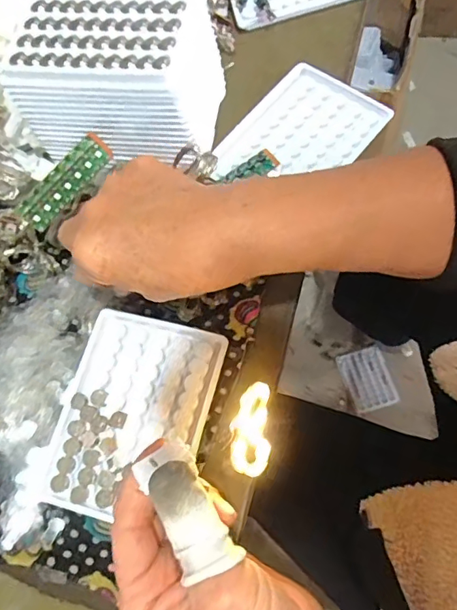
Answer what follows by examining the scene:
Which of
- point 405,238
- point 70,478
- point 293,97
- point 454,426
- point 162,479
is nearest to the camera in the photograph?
point 162,479

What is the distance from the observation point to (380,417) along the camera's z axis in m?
0.969

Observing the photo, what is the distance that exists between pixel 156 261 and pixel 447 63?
1.307 m

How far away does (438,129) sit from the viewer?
1.306m

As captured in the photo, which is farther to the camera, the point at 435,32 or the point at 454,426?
the point at 435,32

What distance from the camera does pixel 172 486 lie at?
22.1cm

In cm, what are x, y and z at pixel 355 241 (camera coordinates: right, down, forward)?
(7.1, -3.4, 27.3)

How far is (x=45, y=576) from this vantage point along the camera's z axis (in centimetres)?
31.1

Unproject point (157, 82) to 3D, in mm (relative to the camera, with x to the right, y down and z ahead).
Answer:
(-45, -144, 334)

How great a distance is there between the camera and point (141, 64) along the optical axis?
1.097 ft

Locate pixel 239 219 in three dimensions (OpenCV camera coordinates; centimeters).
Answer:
(0.7, -4.4, 26.0)

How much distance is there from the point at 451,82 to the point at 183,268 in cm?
129.3

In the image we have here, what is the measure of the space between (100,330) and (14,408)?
7.7 cm

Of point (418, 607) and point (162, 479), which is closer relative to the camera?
point (162, 479)

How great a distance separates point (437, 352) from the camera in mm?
470

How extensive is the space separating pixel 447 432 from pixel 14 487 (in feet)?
1.274

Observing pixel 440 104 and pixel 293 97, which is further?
pixel 440 104

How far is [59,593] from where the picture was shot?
31.0cm

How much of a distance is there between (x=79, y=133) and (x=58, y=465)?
0.786 feet

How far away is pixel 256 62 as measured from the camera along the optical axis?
44.8 cm

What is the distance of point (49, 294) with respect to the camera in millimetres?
379

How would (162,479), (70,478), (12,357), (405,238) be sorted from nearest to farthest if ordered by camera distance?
(162,479), (405,238), (70,478), (12,357)

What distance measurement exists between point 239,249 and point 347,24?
11.10 inches
